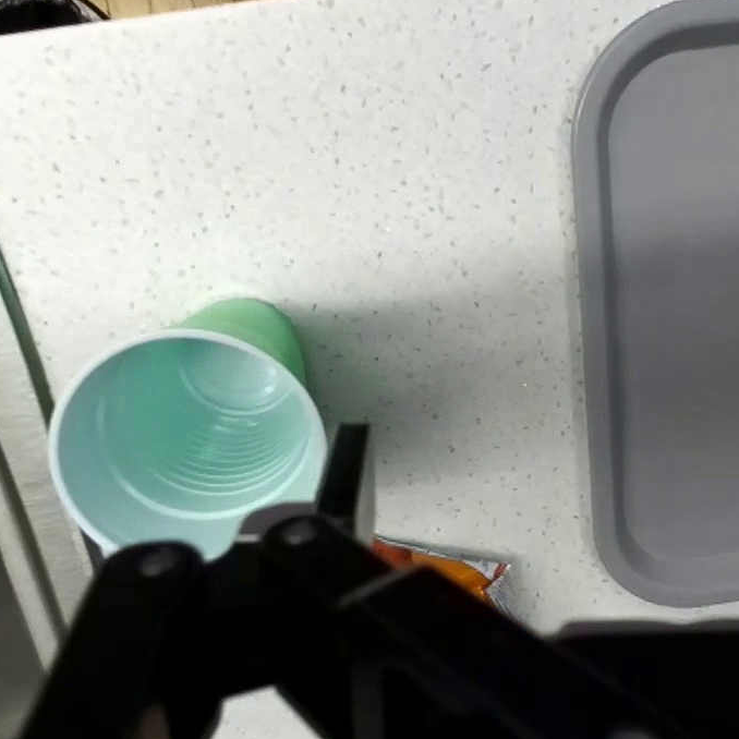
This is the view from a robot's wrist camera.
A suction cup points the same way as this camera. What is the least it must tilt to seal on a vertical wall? Roughly 71 degrees.
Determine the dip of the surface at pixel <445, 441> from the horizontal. Roughly 0 degrees.
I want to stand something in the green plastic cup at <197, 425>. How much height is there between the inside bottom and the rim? Roughly 11.5 cm.
